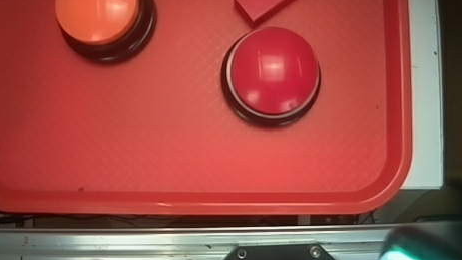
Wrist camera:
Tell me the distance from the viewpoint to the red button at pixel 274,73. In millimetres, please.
268

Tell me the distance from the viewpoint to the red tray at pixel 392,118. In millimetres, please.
298

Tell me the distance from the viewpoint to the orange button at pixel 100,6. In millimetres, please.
262

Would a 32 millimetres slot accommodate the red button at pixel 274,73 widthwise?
nope

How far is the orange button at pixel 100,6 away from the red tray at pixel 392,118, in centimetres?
26.8

